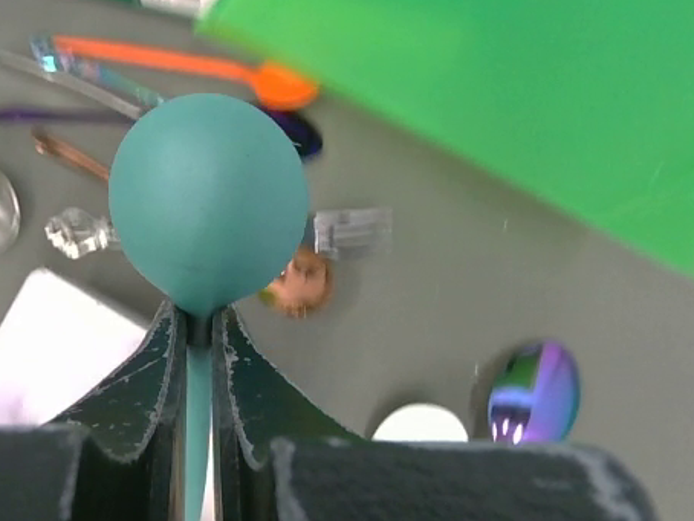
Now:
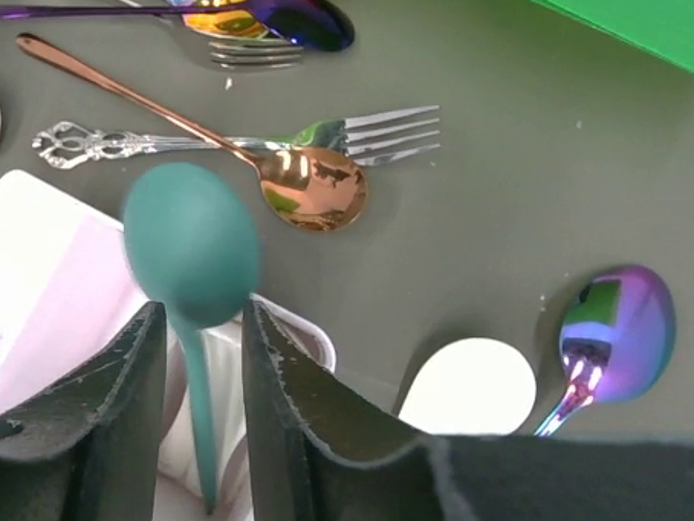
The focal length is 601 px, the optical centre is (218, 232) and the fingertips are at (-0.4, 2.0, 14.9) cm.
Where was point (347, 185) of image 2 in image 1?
[317, 277]
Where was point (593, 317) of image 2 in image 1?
[517, 384]
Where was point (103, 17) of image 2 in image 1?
[108, 122]
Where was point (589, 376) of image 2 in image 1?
[513, 434]
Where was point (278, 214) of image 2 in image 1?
[260, 302]
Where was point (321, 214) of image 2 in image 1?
[295, 303]
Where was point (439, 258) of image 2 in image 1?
[392, 337]
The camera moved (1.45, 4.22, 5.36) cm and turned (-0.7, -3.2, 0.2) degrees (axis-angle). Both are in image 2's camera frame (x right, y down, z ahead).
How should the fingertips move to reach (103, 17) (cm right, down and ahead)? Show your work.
In image 1: (108, 122)
Lens distortion: small
With the camera's turn undone = (108, 122) rotated by (0.7, 3.2, -0.2) degrees = (142, 116)
Shift in y = 116 − 17 = 99 px
Pixels from centre = 116 − 232 = -116 px
Depth = (focal length × move down − pixels from centre × move ahead) / shift = (601 × 4.22 − (-116) × 5.36) / 99 = (2536.22 − (-621.76)) / 99 = 3157.98 / 99 = 31.9 cm
Right of the camera = (x − centre x) × depth / focal length = (103 − 218) × 31.9 / 601 = -6.1 cm
Down from the camera = (y − centre y) × depth / focal length = (17 − 232) × 31.9 / 601 = -11.4 cm
Offset = (right, down, depth) − fingertips = (-6.1, -11.4, 31.9) − (-0.4, 2.0, 14.9) = (-5.7, -13.4, 17.0) cm
Between the fingers? no
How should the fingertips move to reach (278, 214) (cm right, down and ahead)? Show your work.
In image 1: (260, 302)
Lens distortion: small
With the camera's turn undone = (260, 302) rotated by (0.7, 3.2, -0.2) degrees = (294, 295)
Shift in y = 295 − 214 = 81 px
Pixels from centre = 295 − 232 = 63 px
Depth = (focal length × move down − pixels from centre × move ahead) / shift = (601 × 4.22 − 63 × 5.36) / 81 = (2536.22 − 337.68) / 81 = 2198.54 / 81 = 27.1 cm
Right of the camera = (x − centre x) × depth / focal length = (278 − 218) × 27.1 / 601 = 2.7 cm
Down from the camera = (y − centre y) × depth / focal length = (214 − 232) × 27.1 / 601 = -0.8 cm
Offset = (right, down, depth) − fingertips = (2.7, -0.8, 27.1) − (-0.4, 2.0, 14.9) = (3.1, -2.8, 12.2) cm
Between the fingers? no
